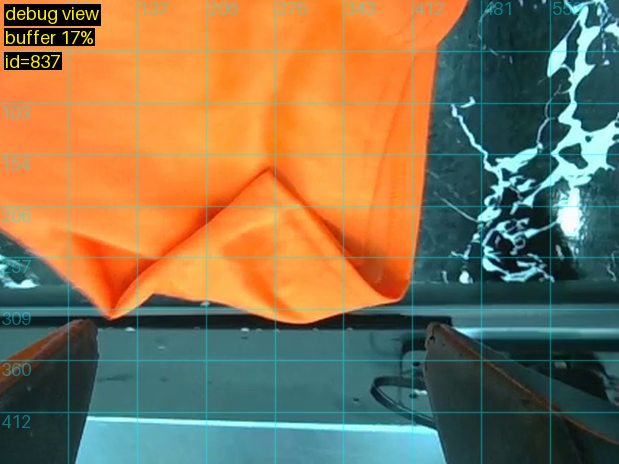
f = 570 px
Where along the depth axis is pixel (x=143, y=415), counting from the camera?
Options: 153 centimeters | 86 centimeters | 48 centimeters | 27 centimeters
48 centimeters
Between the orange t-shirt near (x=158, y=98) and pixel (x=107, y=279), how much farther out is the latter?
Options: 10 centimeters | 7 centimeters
7 centimeters
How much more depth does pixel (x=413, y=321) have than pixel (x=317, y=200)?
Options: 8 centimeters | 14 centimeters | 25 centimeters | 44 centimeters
8 centimeters
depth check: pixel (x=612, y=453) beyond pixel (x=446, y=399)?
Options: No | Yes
No
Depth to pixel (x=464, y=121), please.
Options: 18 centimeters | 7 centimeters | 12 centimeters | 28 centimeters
28 centimeters
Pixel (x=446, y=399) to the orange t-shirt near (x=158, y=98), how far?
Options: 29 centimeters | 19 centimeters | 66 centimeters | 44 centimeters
19 centimeters
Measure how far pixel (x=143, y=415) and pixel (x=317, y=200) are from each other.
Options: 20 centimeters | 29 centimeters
29 centimeters
